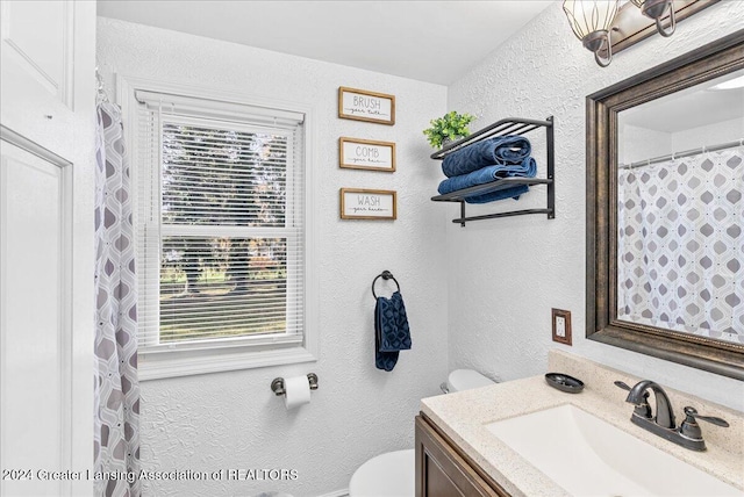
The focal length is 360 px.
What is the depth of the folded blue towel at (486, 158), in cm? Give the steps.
Edge pixels: (441, 164), (531, 146)
Physical span ≈ 34.5 cm
Span in the image = √((531 − 441)² + (164 − 146)²) = 92 px
Distance = focal length × physical span / span in the image = 360 × 34.5 / 92 = 135.0 cm
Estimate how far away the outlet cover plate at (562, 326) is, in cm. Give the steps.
Edge pixels: (561, 309), (562, 343)
Physical span ≈ 13.0 cm
Span in the image = √((562 − 561)² + (343 − 309)²) = 34 px
Distance = focal length × physical span / span in the image = 360 × 13.0 / 34 = 137.6 cm
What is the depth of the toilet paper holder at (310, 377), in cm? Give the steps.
Edge pixels: (270, 387), (318, 380)
Physical span ≈ 22.6 cm
Span in the image = √((318 − 270)² + (387 − 380)²) = 49 px
Distance = focal length × physical span / span in the image = 360 × 22.6 / 49 = 166.0 cm
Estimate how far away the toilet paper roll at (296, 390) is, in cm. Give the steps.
Edge pixels: (298, 376), (298, 406)
Physical span ≈ 14.2 cm
Span in the image = 406 − 376 = 30 px
Distance = focal length × physical span / span in the image = 360 × 14.2 / 30 = 170.4 cm
